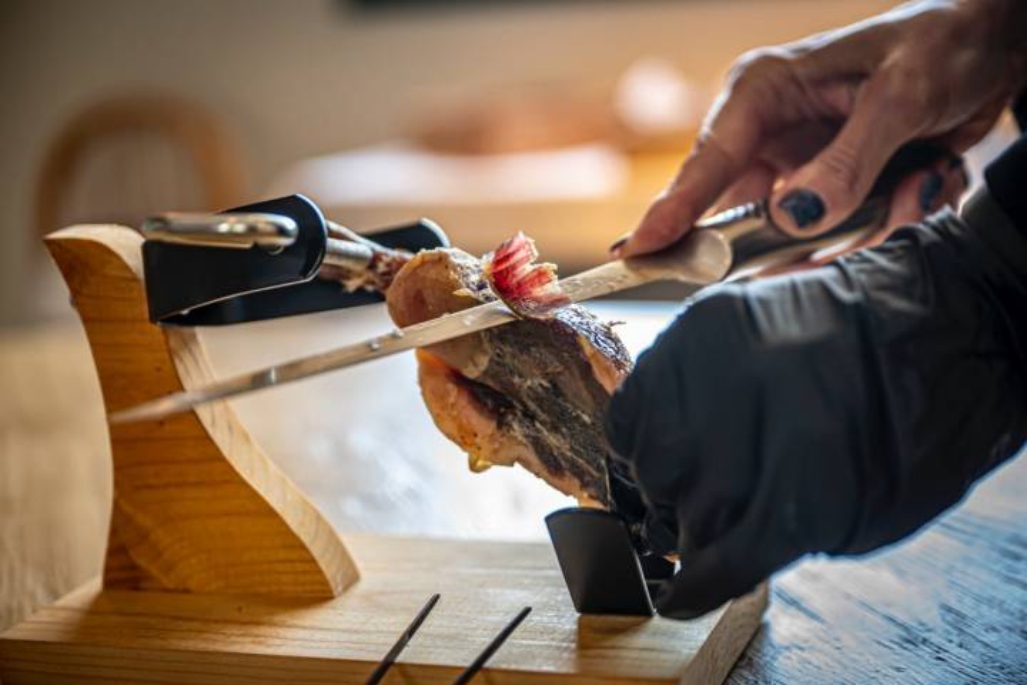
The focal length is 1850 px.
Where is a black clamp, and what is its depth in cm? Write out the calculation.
Position in the image: (260, 263)
Opposite edges: (146, 274), (448, 243)
Size in the image = √((448 − 146)² + (274 − 243)²) = 304 px
True size ≈ 10.9 cm
Depth = focal length × true size / size in the image = 1850 × 10.9 / 304 = 66.3 cm
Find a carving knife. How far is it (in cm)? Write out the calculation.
Position in the image: (679, 261)
Opposite edges: (114, 421), (947, 153)
Size in the image = √((947 − 114)² + (421 − 153)²) = 875 px
True size ≈ 36.4 cm
Depth = focal length × true size / size in the image = 1850 × 36.4 / 875 = 77.0 cm
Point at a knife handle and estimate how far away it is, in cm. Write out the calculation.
Position in the image: (853, 230)
Opposite edges: (733, 253), (950, 156)
Size in the image = √((950 − 733)² + (253 − 156)²) = 238 px
True size ≈ 10.1 cm
Depth = focal length × true size / size in the image = 1850 × 10.1 / 238 = 78.5 cm
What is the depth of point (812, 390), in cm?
56.7
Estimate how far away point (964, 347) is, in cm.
59.3
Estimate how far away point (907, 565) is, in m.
0.782
